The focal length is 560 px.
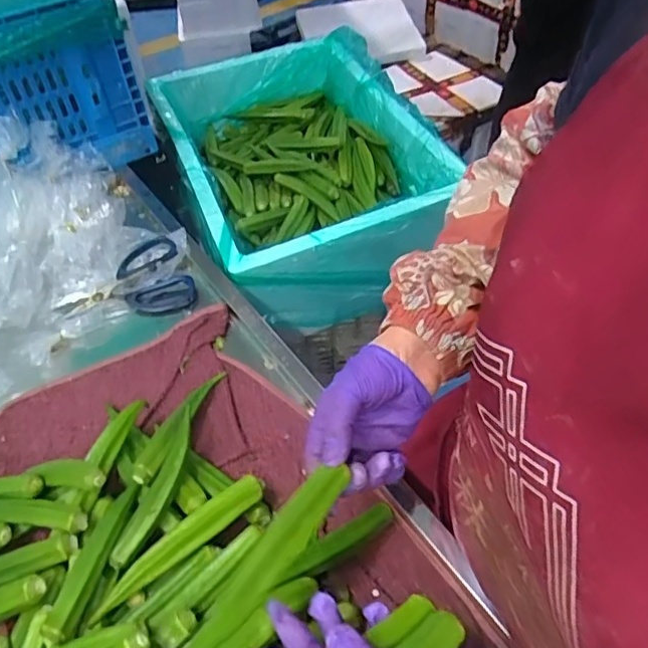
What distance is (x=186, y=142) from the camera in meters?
0.874

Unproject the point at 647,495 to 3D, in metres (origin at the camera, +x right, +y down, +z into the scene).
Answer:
(0.108, 0.057, 0.188)

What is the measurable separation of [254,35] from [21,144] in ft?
6.299

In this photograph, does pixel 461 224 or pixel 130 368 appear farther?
pixel 130 368

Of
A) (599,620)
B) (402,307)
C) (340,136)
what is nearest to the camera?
(599,620)

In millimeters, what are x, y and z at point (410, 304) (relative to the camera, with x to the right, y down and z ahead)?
(62, -14, 406)

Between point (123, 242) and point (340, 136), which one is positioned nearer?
point (123, 242)

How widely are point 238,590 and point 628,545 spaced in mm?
298

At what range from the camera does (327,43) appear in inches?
39.80

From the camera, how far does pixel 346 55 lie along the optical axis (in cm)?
97.3

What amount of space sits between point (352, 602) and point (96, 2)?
2.282 ft

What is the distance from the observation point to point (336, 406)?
0.385 m

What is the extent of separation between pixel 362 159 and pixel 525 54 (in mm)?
949

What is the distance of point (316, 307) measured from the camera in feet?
2.547

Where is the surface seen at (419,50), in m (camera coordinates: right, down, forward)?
(0.356, -1.020, 2.111)

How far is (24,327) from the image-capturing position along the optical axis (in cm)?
63.7

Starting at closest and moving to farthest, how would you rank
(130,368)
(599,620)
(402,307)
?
(599,620) < (402,307) < (130,368)

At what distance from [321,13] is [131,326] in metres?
2.061

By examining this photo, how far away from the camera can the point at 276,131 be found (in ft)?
3.303

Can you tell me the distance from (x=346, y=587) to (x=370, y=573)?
0.023 m

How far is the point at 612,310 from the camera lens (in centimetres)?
20.8

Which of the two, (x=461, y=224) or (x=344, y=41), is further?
(x=344, y=41)

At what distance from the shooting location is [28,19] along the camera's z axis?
0.629 m
